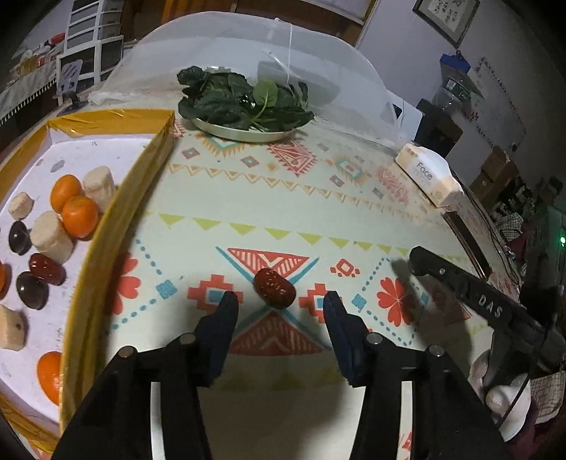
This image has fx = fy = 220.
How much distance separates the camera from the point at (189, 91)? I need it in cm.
24.8 centimeters.
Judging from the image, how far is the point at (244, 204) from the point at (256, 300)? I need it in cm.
9.4 centimeters.
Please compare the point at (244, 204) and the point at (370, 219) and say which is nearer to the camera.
The point at (244, 204).
